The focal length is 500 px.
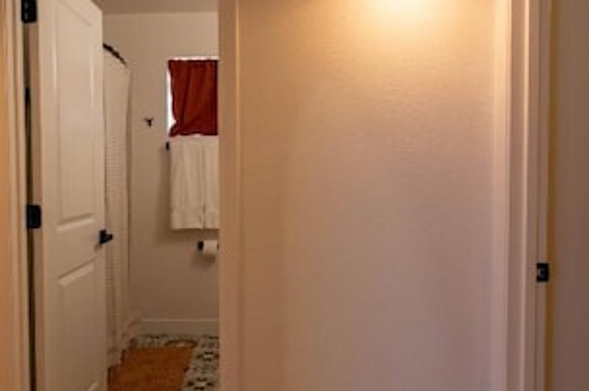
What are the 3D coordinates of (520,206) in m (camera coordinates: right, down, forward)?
(0.71, 0.03, 1.67)

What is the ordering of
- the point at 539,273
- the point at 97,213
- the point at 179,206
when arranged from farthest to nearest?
the point at 179,206
the point at 97,213
the point at 539,273

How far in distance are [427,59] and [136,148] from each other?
2586 mm

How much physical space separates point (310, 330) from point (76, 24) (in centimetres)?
163

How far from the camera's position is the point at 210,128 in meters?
3.72

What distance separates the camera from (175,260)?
149 inches

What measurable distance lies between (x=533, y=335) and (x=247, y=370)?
0.95 metres

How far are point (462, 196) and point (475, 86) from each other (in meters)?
0.38

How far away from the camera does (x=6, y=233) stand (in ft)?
5.47

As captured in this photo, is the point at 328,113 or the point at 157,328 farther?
the point at 157,328

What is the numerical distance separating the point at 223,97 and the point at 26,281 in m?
0.99

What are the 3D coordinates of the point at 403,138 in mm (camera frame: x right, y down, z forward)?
(366, -199, 1752)

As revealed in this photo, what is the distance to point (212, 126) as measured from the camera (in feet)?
12.2

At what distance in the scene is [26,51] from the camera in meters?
1.75

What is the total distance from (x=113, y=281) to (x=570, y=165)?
2648 mm

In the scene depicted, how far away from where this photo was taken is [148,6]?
3472 millimetres

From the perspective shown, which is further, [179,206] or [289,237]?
[179,206]

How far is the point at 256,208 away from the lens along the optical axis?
1728 mm

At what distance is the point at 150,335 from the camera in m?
3.74

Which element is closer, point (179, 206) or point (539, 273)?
point (539, 273)

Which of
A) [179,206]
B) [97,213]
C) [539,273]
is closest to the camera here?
[539,273]

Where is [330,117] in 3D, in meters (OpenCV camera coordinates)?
(0.11, -0.27, 1.73)

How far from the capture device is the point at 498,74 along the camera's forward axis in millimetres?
1717
